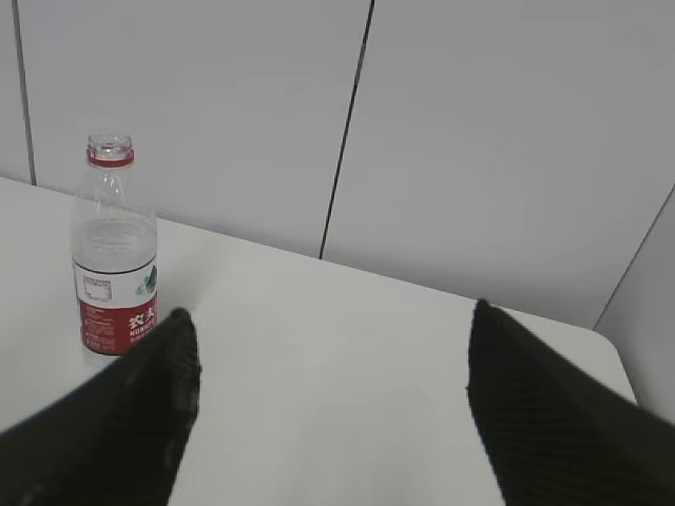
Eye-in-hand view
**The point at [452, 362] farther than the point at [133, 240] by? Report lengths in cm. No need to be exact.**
17

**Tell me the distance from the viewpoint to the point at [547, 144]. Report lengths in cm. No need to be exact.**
56

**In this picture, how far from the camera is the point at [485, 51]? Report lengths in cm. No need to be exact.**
53

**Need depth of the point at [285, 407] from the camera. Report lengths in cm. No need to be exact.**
48

